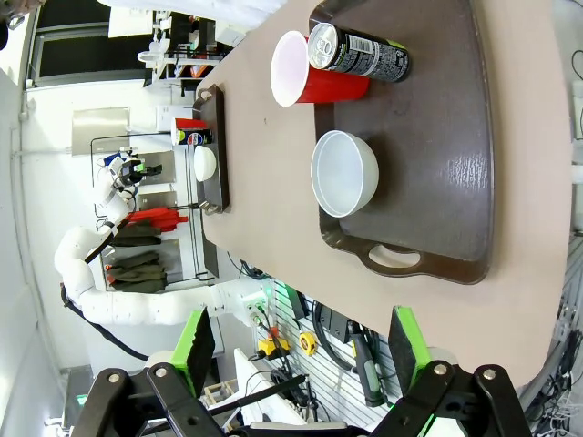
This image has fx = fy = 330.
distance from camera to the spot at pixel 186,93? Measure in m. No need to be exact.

4.21 m

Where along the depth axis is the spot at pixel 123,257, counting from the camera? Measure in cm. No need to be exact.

387 cm

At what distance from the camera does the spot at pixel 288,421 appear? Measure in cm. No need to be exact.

104 cm

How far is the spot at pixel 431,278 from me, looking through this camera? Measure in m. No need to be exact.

0.37 m

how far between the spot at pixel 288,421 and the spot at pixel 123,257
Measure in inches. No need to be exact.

141 in

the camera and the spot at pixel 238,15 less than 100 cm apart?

Yes

